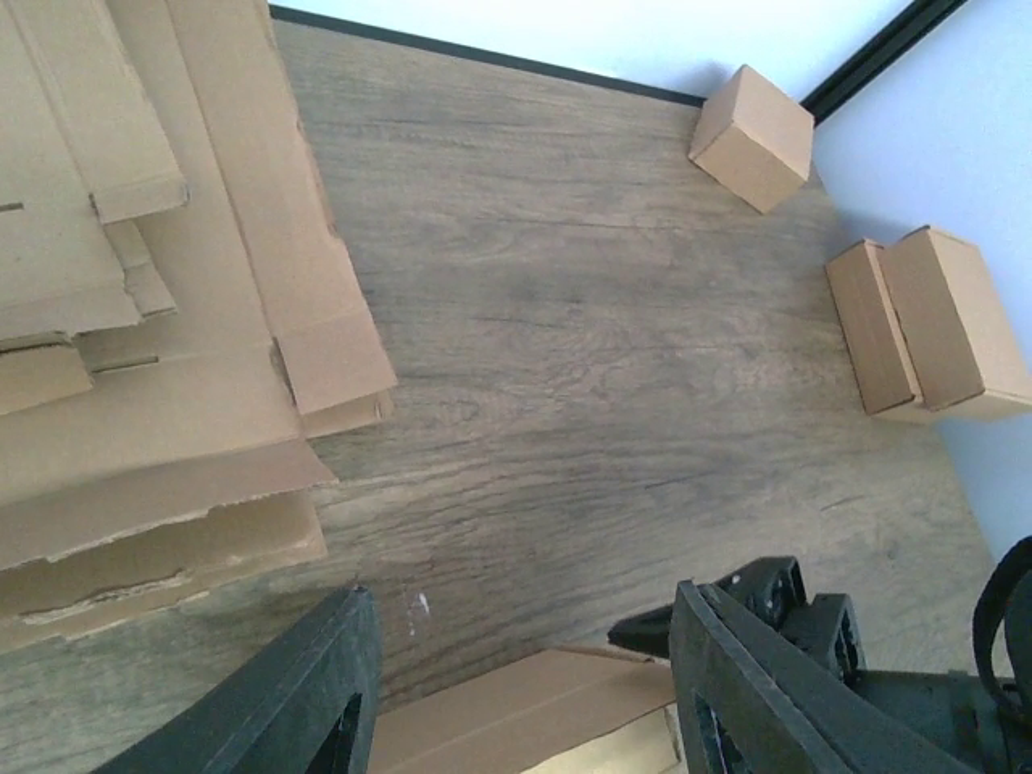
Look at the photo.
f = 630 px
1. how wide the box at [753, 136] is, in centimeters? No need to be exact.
Maybe 14 cm.
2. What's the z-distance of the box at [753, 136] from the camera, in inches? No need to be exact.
Around 24 in.
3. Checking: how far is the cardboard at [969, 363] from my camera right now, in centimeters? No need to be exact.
Roughly 57 cm from the viewpoint.
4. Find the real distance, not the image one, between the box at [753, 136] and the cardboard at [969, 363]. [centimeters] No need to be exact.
My estimate is 29 cm.
